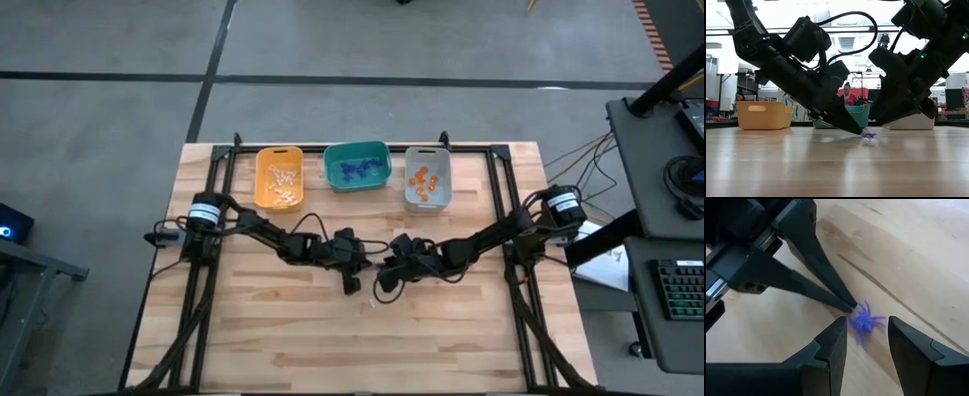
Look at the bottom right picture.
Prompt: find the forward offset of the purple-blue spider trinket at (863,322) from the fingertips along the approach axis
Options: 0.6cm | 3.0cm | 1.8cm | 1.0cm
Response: 3.0cm

